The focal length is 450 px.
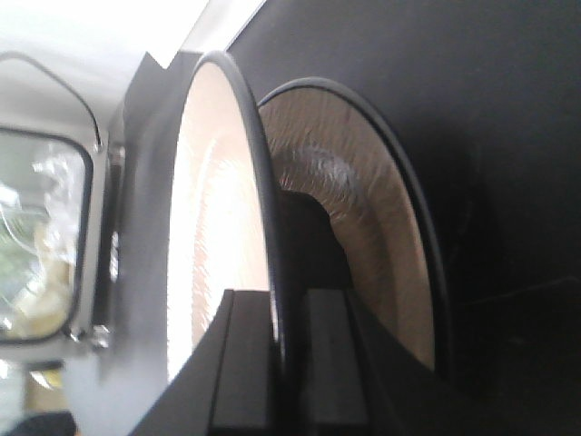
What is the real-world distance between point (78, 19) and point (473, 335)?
879 millimetres

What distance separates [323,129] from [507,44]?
82 millimetres

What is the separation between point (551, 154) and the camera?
6.46 inches

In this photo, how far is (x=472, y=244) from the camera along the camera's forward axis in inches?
7.35

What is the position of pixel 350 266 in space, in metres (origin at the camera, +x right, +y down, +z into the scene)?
(0.027, 0.028, 0.203)

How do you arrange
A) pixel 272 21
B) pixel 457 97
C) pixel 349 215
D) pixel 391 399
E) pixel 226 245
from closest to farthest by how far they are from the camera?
pixel 391 399 < pixel 349 215 < pixel 457 97 < pixel 226 245 < pixel 272 21

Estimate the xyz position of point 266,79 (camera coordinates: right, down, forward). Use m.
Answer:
(-0.020, -0.107, 0.388)

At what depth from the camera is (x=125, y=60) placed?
0.924 m

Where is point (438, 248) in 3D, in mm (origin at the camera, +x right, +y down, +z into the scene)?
(48, 15, 146)

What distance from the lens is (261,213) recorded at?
0.376 ft

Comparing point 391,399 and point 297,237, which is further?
point 297,237

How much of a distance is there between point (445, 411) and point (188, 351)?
8.28 inches

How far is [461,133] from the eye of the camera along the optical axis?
0.200 meters

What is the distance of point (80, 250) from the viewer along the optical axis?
836mm

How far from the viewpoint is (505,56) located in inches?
7.35

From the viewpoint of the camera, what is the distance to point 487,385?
0.173m

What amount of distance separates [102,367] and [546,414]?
82.0cm

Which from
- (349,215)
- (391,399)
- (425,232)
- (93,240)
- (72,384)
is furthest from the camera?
(72,384)

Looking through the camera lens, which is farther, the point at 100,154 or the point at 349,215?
the point at 100,154

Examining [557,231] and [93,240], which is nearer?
[557,231]

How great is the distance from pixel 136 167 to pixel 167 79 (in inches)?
7.63

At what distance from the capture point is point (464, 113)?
200mm
